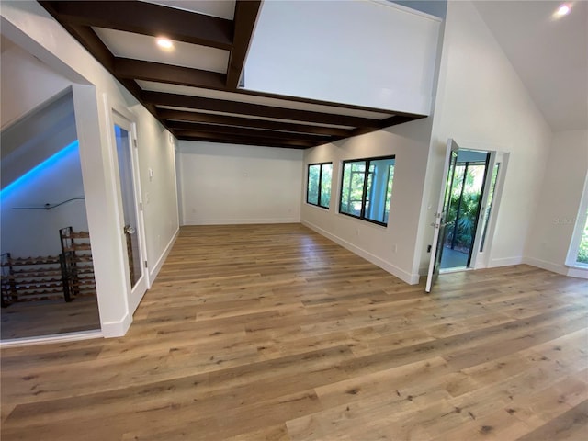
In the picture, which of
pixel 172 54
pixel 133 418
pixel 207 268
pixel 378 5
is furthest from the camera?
pixel 207 268

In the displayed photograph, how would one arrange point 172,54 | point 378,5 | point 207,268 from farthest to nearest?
point 207,268
point 378,5
point 172,54

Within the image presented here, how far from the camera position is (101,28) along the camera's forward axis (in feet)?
5.60

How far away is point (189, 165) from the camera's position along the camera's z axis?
6.59m

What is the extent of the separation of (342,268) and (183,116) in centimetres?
363

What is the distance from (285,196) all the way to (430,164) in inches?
190

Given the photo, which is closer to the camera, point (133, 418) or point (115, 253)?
point (133, 418)

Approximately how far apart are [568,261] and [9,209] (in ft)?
28.4

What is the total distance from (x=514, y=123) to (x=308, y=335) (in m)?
4.52

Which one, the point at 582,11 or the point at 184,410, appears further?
the point at 582,11

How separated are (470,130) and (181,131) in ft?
18.0

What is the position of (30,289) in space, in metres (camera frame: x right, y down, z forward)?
(-4.02, 1.06, 3.61)

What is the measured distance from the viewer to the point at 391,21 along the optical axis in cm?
271

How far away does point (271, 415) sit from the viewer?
150 cm

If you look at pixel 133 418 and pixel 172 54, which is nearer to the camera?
pixel 133 418

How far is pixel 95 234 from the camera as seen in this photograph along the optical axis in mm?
2000

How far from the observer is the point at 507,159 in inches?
152

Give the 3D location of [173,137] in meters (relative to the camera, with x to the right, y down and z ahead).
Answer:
(-2.84, -1.95, 5.54)

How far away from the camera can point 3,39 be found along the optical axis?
1.71 metres

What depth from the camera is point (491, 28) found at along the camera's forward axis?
3.20 m

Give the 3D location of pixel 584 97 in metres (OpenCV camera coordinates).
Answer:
(4.06, -1.71, 3.30)

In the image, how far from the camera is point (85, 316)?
268 centimetres

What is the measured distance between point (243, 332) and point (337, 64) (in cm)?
301
